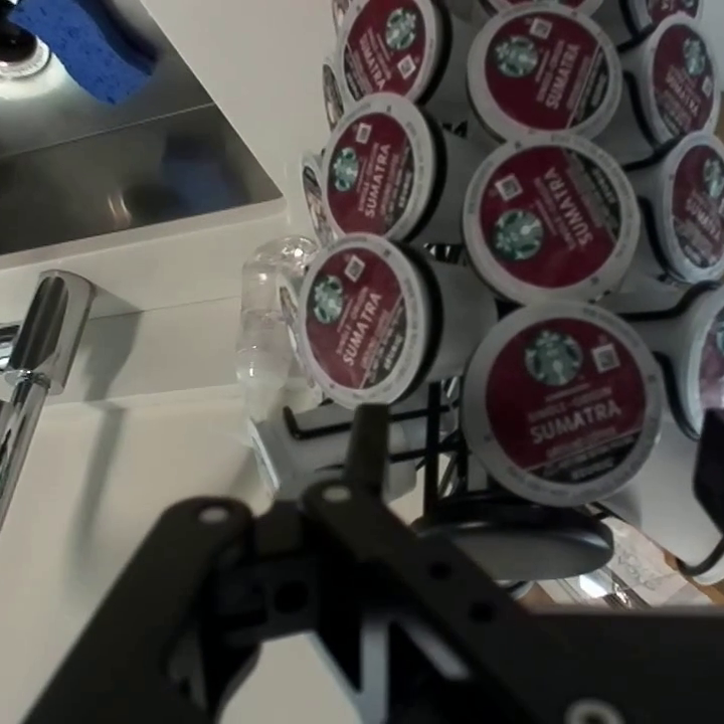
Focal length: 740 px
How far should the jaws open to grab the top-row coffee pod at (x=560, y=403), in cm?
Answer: Maybe 5 cm.
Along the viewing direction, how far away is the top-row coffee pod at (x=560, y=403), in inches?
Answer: Roughly 7 in.
